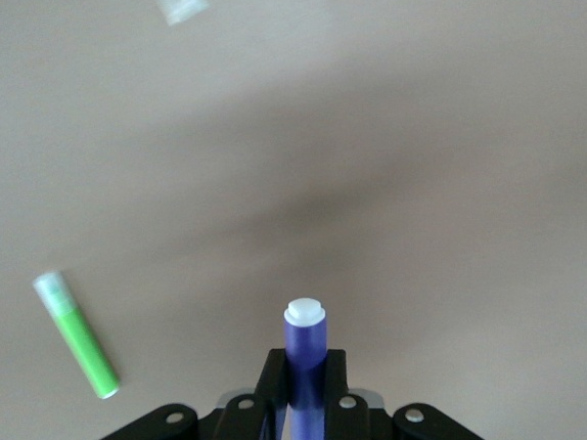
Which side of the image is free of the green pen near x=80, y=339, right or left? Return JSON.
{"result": "right"}
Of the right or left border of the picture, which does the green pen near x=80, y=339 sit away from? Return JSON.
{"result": "right"}
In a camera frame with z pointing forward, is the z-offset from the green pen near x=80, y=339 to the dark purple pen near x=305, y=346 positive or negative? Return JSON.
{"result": "negative"}
